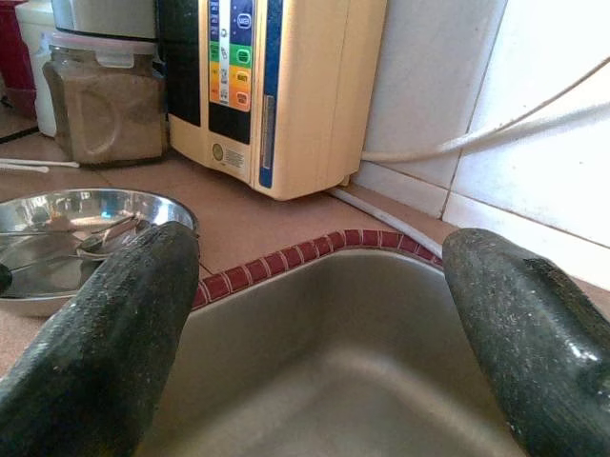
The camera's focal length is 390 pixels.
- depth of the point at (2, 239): 27.6 cm
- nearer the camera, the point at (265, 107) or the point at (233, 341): The point at (233, 341)
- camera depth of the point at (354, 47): 37.3 cm
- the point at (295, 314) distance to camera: 35.5 cm
